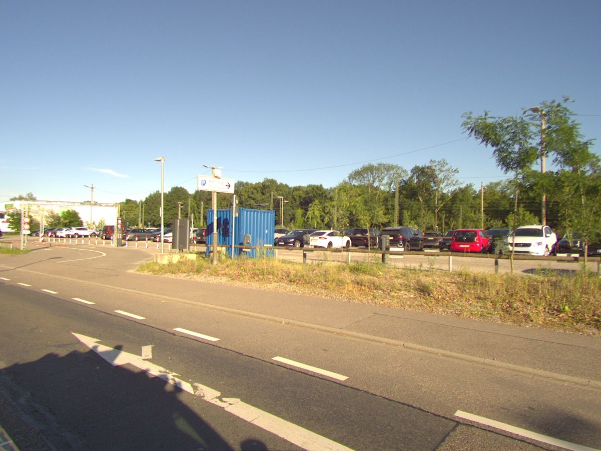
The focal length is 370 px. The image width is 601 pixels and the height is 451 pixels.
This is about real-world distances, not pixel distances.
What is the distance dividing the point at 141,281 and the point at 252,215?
6710 mm

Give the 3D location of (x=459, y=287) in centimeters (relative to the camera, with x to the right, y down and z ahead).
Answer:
(332, 126, 817)

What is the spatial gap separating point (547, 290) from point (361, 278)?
144 inches

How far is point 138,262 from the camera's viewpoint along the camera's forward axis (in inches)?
692

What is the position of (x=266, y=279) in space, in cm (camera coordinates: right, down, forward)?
(-101, 151, 1079)

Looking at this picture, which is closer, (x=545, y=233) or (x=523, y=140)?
(x=523, y=140)

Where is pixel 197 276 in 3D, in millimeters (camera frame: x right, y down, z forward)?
(-3280, 1561, 11644)

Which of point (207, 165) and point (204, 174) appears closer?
point (204, 174)

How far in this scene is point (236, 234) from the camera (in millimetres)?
16214

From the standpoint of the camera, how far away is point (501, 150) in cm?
941

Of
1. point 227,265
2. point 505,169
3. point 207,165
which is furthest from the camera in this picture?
point 207,165

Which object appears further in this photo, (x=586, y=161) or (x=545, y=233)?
(x=545, y=233)

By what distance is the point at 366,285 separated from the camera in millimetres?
8940

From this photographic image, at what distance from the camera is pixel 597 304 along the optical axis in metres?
6.67

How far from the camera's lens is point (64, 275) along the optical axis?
41.5ft

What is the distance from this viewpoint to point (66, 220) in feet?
246

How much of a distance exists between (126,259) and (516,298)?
17.1 metres

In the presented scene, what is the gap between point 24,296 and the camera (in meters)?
7.88

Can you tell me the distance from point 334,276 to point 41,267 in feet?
44.2

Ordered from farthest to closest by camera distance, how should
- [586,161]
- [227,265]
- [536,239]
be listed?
[536,239] > [227,265] > [586,161]

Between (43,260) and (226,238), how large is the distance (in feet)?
33.8

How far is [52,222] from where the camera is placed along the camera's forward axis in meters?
73.1

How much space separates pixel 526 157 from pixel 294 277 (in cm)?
616
